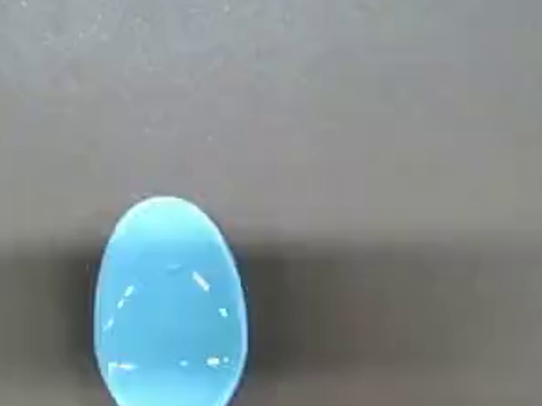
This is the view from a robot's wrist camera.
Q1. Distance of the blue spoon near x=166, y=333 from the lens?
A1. It's roughly 14.2 cm from the lens.

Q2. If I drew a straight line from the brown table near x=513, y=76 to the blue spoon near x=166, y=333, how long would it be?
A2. Just about 8.7 cm.

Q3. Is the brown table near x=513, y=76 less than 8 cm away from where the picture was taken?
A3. no

